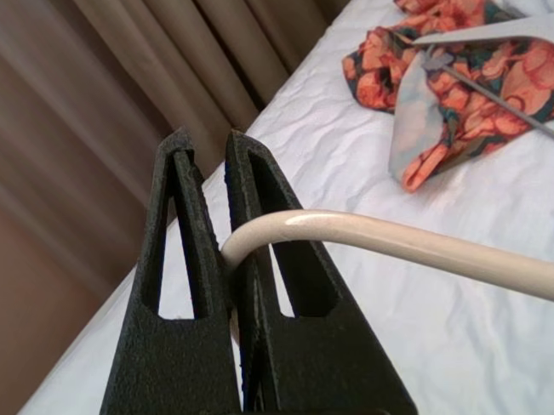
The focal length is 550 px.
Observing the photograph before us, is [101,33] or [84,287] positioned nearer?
[101,33]

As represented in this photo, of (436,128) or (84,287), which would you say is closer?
(436,128)

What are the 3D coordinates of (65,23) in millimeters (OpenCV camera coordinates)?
(-593, -516, 1414)

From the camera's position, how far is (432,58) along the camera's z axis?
3.018ft

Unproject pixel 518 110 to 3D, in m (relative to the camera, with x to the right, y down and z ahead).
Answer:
(0.318, -0.133, 0.794)

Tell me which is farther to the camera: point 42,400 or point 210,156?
point 210,156

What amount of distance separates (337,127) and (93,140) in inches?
34.16

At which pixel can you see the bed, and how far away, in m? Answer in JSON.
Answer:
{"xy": [477, 373], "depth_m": 0.623}

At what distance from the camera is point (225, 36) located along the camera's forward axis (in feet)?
5.46

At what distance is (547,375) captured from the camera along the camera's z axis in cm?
59.1

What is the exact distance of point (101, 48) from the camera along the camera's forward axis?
60.93 inches

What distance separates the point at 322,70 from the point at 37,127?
83.1 centimetres

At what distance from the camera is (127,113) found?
1.64 metres

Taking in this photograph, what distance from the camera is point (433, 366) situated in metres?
0.65

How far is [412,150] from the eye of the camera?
818 mm

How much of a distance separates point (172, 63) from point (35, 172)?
1.693 ft

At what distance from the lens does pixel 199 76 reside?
1.68 m

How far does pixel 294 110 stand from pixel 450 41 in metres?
0.30

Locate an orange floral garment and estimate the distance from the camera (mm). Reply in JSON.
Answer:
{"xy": [477, 84], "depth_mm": 840}
